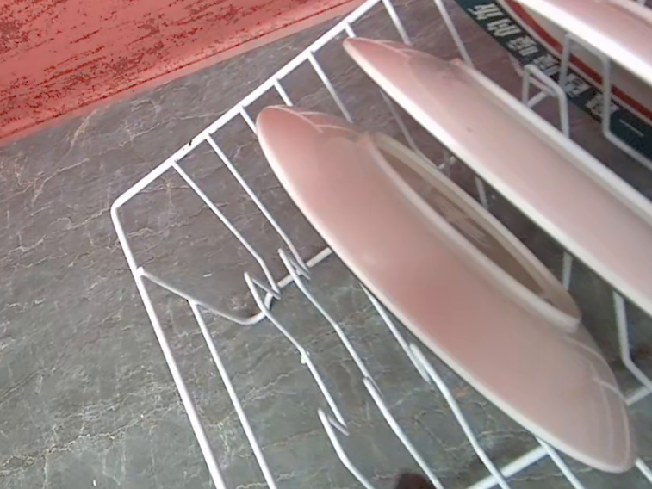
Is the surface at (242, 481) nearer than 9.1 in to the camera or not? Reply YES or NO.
NO
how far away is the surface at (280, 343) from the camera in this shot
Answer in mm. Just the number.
408
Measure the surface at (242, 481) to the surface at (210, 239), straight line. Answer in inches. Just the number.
6.6
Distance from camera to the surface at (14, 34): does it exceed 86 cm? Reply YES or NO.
NO
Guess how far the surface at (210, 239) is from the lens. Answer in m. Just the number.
0.459
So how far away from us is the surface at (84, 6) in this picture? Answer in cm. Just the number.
49.8
